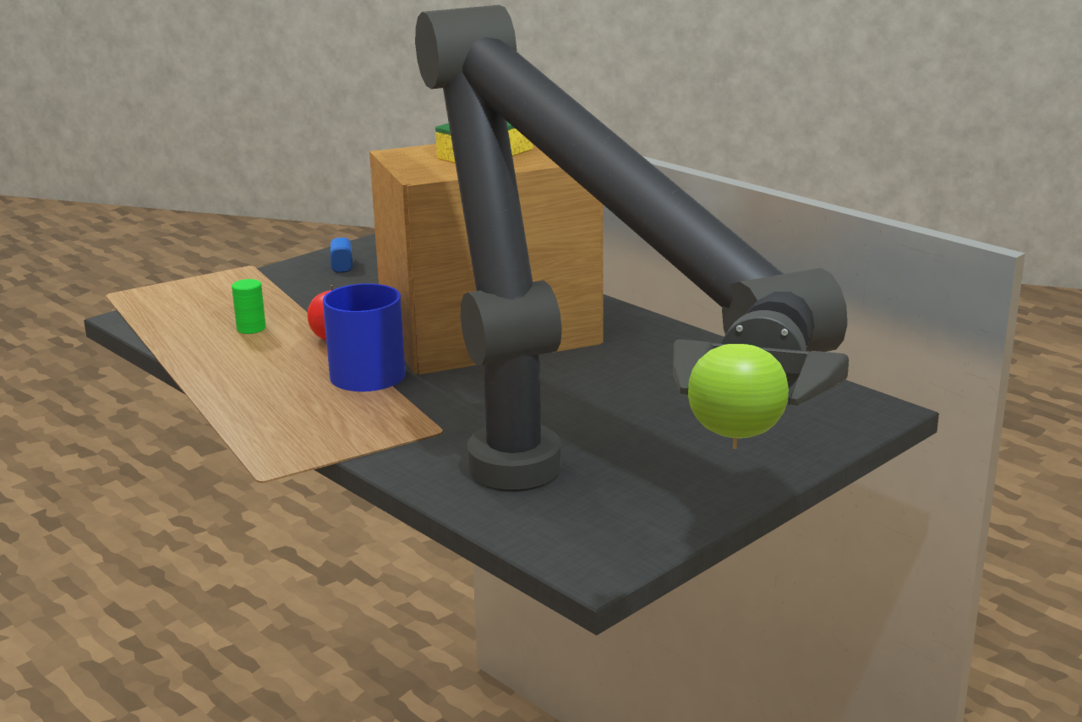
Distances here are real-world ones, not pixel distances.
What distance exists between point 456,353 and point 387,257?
150mm

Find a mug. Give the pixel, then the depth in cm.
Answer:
[364,336], 158.7 cm

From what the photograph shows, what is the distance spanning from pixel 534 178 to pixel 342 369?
316mm

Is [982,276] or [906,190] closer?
[982,276]

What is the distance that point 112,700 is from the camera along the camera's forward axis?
8.415 ft

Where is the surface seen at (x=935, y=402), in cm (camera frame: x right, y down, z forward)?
(48.1, 5.1, 168.3)

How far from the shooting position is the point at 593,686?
237.8cm

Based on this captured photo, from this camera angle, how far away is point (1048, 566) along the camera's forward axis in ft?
9.575

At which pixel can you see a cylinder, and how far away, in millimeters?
(248, 306), 1763 millimeters

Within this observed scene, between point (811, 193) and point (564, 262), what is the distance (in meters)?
2.981

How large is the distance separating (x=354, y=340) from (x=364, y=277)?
0.391 meters

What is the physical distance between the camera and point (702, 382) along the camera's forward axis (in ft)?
3.027

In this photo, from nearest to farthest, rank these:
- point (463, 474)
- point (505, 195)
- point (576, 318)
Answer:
point (505, 195)
point (463, 474)
point (576, 318)

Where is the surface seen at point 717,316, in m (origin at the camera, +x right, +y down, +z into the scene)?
(0.243, -0.061, 1.906)

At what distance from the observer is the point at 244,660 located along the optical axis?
2.669m

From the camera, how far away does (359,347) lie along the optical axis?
1.591 metres

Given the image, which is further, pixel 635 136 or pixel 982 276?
pixel 635 136

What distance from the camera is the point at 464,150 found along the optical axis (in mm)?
1339

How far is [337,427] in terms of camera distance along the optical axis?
153.2cm
